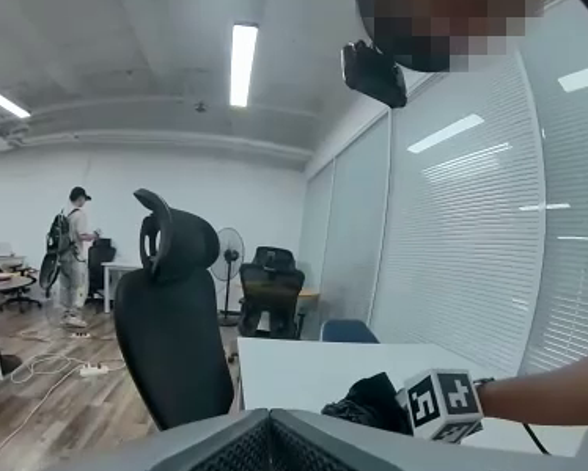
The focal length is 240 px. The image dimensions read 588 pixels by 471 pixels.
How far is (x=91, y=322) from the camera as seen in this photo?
222.8 cm

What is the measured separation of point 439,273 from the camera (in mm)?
1167

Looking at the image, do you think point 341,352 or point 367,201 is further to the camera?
point 367,201

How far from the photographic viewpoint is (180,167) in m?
3.598

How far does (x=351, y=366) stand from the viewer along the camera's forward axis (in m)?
0.684

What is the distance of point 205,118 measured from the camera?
3675 mm

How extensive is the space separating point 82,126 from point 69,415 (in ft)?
14.711

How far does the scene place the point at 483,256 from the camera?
0.931 meters

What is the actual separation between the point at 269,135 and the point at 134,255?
2913 mm

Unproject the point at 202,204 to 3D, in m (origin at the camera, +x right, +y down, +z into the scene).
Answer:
(-1.434, -0.523, 3.647)

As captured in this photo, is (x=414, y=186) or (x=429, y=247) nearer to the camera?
(x=429, y=247)

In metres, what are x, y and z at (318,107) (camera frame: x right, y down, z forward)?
(0.388, -1.992, 3.626)

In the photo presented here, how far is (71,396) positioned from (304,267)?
312.7 centimetres

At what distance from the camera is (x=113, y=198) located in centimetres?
329.3

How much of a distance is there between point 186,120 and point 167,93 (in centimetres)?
54.8

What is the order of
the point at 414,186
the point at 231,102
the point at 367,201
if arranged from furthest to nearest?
the point at 231,102 > the point at 367,201 > the point at 414,186

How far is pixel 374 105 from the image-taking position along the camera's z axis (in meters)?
2.052

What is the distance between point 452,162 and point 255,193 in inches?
120.42

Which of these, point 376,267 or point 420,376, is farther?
point 376,267

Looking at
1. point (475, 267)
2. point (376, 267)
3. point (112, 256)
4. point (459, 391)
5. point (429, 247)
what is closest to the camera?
point (459, 391)

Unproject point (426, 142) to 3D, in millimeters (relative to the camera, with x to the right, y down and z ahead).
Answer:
(828, -615, 1422)

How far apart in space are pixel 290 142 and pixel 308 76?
114.8 cm

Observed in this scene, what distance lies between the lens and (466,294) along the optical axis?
0.973 meters
